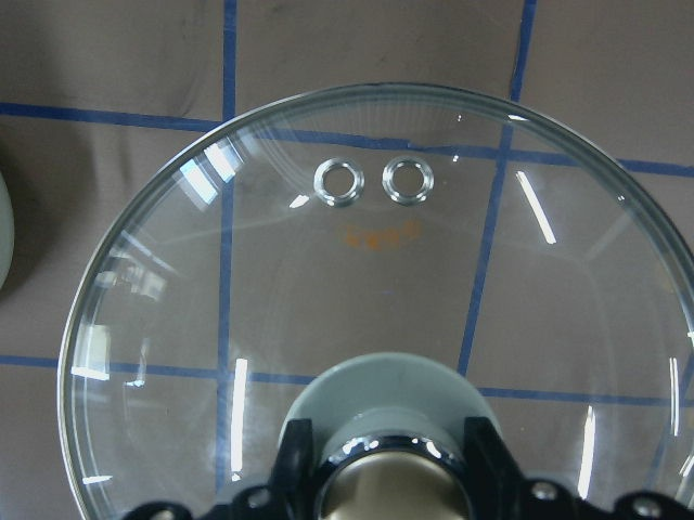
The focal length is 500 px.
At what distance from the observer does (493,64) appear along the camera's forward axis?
41.6 cm

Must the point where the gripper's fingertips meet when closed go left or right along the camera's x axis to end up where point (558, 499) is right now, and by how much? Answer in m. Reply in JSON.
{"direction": "right", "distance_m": 0.033}

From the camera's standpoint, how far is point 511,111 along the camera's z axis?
0.640 ft

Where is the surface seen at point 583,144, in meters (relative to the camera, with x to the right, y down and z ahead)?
(0.091, -0.044, 0.198)

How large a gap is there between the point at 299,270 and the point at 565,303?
0.768ft

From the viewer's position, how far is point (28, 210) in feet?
1.443

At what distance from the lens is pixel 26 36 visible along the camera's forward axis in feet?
1.303

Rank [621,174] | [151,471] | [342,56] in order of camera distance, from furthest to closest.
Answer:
[342,56], [151,471], [621,174]

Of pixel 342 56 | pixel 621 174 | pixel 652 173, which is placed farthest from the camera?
pixel 652 173

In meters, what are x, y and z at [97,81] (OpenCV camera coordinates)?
(-0.210, -0.144, 0.409)

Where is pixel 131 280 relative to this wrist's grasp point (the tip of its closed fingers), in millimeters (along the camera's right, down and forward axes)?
(-103, -50, 49)

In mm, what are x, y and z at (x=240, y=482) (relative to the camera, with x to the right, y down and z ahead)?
(-63, 125, 277)

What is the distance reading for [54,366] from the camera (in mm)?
488

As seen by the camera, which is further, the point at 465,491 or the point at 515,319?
the point at 515,319

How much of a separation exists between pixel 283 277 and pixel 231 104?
152 mm

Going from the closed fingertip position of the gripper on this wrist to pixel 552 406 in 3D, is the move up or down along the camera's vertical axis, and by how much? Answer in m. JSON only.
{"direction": "down", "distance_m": 0.082}

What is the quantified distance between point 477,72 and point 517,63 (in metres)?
0.034

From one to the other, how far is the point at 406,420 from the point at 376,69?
0.337 m

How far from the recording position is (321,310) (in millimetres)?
433

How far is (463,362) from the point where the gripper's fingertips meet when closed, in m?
0.360

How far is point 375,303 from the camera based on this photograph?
17.59 inches

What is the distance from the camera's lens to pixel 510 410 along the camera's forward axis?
19.77 inches

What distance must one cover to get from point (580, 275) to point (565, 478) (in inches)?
7.18

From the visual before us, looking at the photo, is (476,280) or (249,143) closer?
(249,143)

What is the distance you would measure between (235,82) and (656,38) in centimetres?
35.1

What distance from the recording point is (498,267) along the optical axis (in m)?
0.459

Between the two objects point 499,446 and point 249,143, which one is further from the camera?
point 249,143
